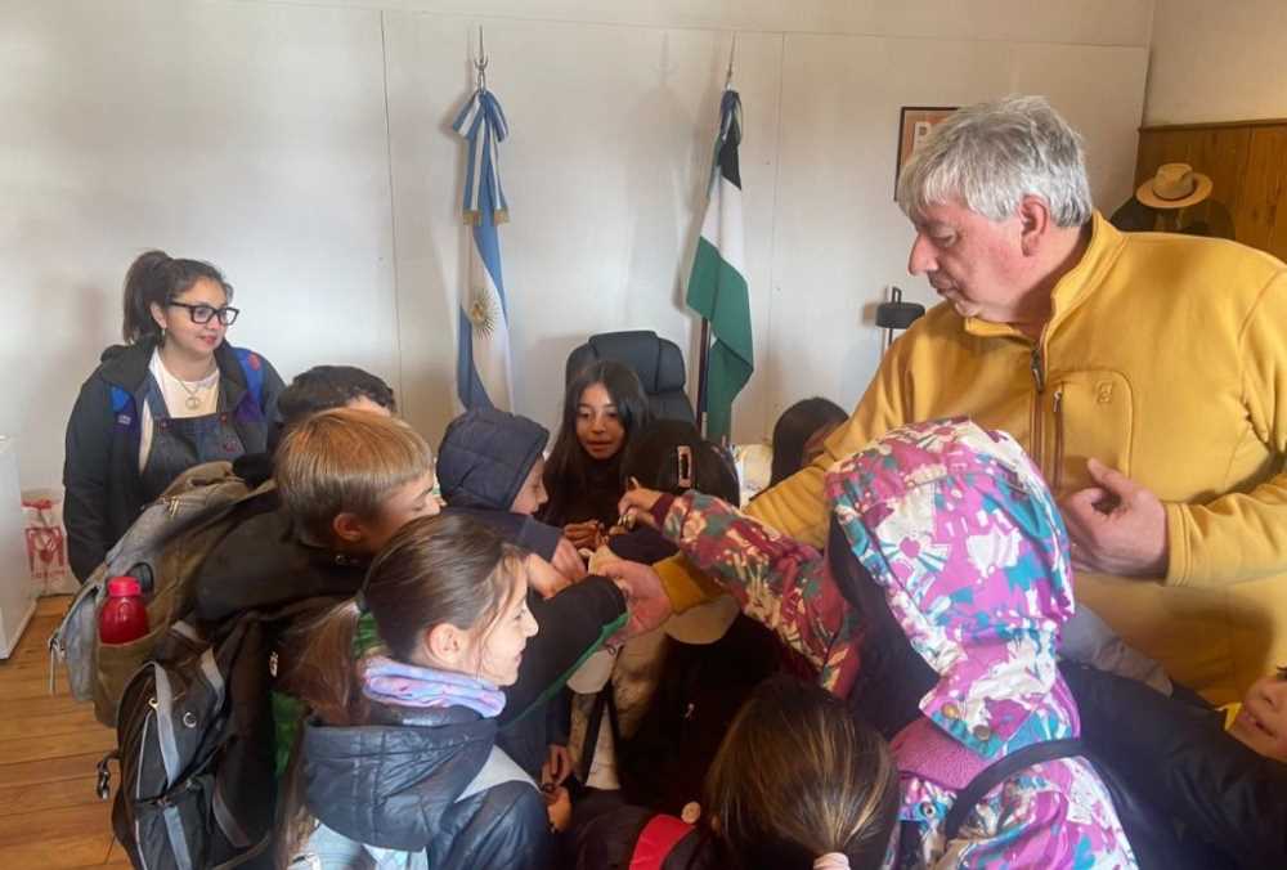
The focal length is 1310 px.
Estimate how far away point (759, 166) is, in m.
3.77
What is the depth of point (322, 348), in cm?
354.8
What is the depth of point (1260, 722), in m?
1.44
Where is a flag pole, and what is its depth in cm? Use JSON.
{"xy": [705, 321], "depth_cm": 381.8}
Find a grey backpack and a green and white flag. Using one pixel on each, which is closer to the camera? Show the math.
Grey backpack: at (155, 577), depth ≈ 175.5 cm
Green and white flag: at (723, 278), depth ≈ 368.8 cm
Comparison: 175.5 < 368.8
Closer: grey backpack
